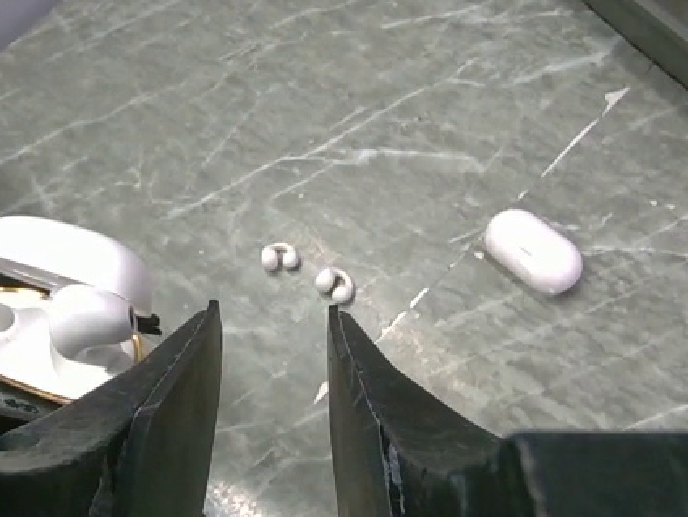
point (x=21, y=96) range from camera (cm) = 60.2
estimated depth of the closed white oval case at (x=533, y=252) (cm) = 42.1
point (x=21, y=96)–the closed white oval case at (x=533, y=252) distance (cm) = 50.1
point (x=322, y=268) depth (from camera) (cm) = 46.9
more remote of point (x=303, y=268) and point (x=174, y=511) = point (x=303, y=268)
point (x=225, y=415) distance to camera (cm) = 43.7
